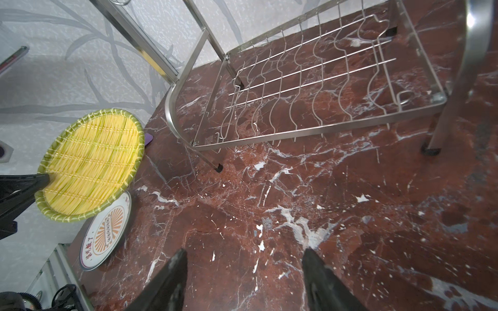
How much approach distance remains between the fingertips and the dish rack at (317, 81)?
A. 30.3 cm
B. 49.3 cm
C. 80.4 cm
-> A. 30.3 cm
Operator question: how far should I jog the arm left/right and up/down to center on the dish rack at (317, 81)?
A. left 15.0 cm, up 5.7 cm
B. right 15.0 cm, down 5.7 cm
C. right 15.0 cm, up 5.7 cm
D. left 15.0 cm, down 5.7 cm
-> C. right 15.0 cm, up 5.7 cm
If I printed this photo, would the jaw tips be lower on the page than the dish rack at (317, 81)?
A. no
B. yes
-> B. yes
